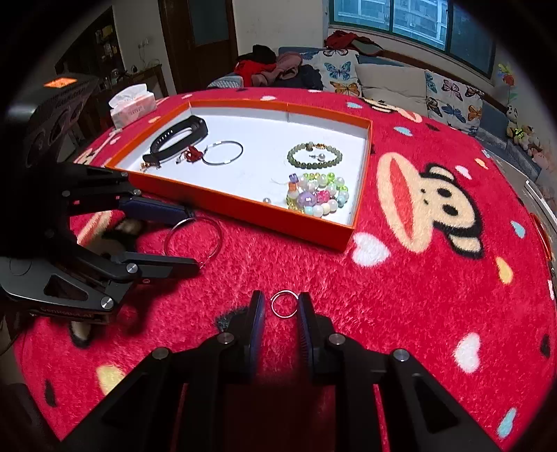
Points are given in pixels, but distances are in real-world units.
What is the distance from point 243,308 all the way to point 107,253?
0.145 meters

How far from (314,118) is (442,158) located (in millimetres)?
195

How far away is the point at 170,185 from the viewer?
0.167 metres

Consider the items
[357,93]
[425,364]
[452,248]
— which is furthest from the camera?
[357,93]

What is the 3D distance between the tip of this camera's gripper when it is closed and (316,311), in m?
0.024

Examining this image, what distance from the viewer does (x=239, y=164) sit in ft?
0.701

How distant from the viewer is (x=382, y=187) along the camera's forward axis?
0.631 feet

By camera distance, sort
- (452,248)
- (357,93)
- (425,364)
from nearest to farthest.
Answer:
1. (425,364)
2. (452,248)
3. (357,93)

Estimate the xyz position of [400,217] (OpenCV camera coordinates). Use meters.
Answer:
(0.108, -0.021, 0.170)

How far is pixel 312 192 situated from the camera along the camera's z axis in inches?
7.10

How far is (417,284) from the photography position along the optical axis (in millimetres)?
132

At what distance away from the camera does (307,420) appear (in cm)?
8.6

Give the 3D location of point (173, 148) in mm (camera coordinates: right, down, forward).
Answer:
(-129, -113, 223)

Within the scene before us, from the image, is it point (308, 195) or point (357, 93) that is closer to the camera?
point (308, 195)

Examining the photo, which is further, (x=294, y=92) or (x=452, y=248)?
(x=294, y=92)

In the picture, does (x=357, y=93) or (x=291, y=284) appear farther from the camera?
(x=357, y=93)

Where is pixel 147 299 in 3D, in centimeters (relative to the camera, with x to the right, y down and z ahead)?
(-9.6, 4.3, 13.1)

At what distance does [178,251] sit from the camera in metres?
0.157

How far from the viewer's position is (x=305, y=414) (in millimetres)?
88

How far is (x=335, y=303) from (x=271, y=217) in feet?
0.239

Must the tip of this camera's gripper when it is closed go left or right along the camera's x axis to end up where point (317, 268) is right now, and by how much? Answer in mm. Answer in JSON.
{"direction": "right", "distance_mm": 25}

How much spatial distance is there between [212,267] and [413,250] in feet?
0.518

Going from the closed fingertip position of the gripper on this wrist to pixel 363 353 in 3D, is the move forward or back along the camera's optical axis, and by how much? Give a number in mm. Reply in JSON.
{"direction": "back", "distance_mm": 62}

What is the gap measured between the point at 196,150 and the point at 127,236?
125 mm

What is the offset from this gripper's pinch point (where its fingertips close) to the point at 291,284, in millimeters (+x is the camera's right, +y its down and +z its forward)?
(7, -7, 12)

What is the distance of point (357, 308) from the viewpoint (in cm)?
12.7

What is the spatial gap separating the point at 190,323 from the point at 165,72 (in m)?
2.776
